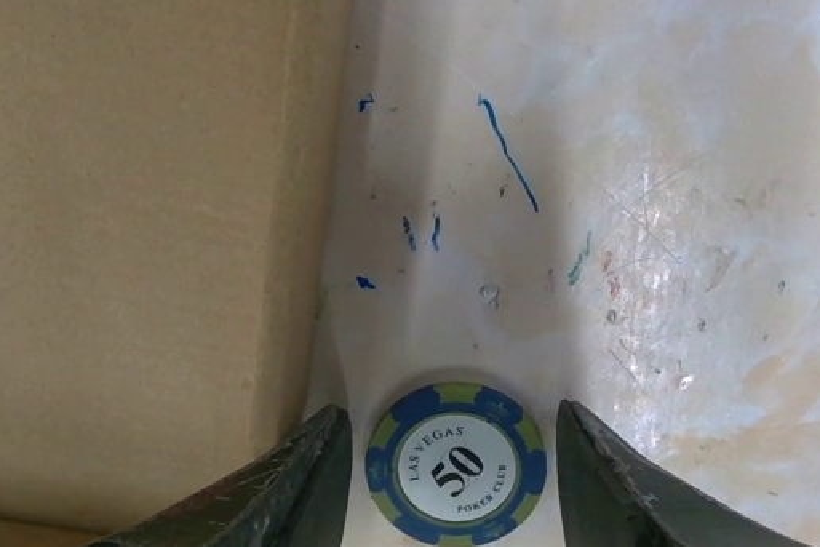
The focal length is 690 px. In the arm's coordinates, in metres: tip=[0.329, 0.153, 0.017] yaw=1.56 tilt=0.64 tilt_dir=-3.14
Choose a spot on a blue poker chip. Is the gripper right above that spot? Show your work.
Blue poker chip: pixel (454, 464)
Going straight down, the gripper lands at: (453, 416)
Offset right in the image ~ 0.000 m
Offset up in the image ~ -0.011 m
Image right, in the arm's axes = (cos(yaw), sin(yaw)) = (cos(1.56), sin(1.56)) = (0.011, 1.000)
Image up, in the arm's axes = (-sin(yaw), cos(yaw)) = (-1.000, 0.011)
Move = offset right * image right + offset up * image up = 0.000 * (0.011, 1.000) + (-0.011) * (-1.000, 0.011) = (0.011, 0.000) m
Goal = tip + move = (0.329, 0.153) + (0.011, 0.000) = (0.340, 0.153) m
Distance to move = sqrt(0.011**2 + 0.000**2) = 0.011 m
Lined up (within 0.02 m)? 0.011 < 0.02, so yes
